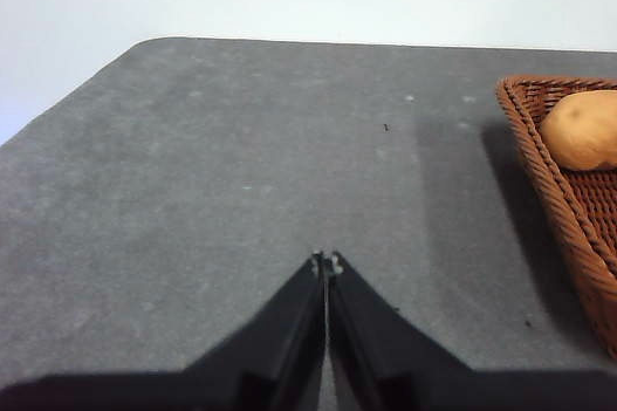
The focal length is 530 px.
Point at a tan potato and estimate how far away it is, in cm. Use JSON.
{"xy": [594, 129], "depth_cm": 38.6}
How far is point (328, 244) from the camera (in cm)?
35.0
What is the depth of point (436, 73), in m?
0.65
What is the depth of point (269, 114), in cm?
53.1
